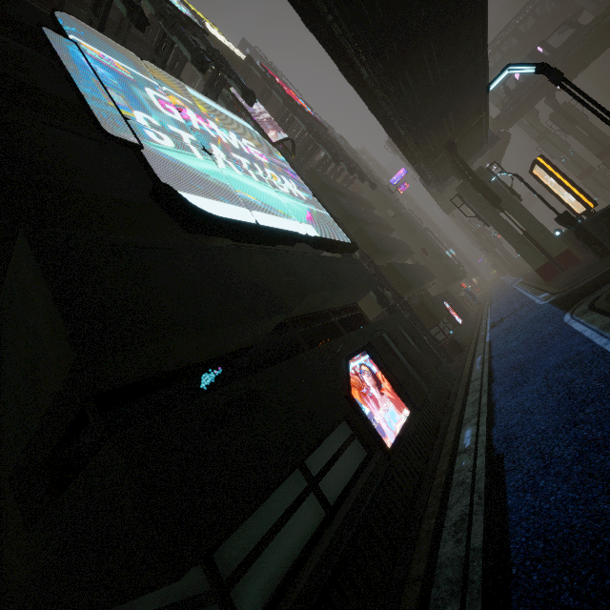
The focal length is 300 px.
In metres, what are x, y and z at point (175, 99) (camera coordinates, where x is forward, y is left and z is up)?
(10.11, 4.28, 6.81)

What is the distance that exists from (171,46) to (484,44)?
13818 millimetres

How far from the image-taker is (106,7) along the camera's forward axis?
10.2m

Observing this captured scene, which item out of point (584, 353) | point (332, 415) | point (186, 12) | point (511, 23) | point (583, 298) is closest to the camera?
point (332, 415)

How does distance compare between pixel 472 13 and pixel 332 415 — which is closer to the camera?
pixel 332 415

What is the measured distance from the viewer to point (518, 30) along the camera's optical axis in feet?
169

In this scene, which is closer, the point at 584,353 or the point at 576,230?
the point at 584,353

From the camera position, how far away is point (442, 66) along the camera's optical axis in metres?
13.5

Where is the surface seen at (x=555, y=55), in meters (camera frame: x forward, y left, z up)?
(36.22, -29.71, 29.60)

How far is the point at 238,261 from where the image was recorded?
6.97 m

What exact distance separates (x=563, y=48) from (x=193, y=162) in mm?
50834

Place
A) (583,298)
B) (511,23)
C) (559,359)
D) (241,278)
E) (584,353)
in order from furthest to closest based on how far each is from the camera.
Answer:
(511,23), (583,298), (559,359), (584,353), (241,278)

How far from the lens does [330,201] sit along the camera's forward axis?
20.1 meters

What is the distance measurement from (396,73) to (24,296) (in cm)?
1436

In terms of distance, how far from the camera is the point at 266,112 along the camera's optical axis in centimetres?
2845

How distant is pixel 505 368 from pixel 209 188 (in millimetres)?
10310

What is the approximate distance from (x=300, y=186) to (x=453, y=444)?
1177 centimetres

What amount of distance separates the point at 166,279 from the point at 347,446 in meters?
4.54

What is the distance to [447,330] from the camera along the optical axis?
18.9 meters

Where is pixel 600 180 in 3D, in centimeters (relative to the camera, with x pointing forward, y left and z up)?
(4706, -4567, 1919)

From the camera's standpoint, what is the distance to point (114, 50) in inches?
364

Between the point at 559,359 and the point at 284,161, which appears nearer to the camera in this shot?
the point at 559,359

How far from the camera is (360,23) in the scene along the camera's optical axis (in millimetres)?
9508
